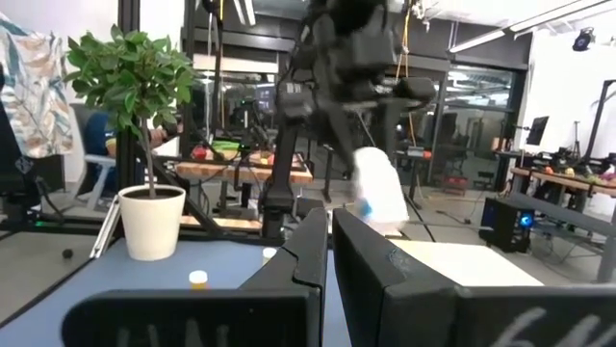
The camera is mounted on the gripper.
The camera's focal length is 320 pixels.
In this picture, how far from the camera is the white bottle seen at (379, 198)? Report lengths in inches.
~12.2 in

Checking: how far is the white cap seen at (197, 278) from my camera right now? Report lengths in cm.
~50.2 cm

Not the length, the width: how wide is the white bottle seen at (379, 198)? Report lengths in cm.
~4.6 cm

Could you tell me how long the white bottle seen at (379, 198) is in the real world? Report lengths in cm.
~9.3 cm

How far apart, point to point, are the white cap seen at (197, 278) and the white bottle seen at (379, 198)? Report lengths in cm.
~34.5 cm

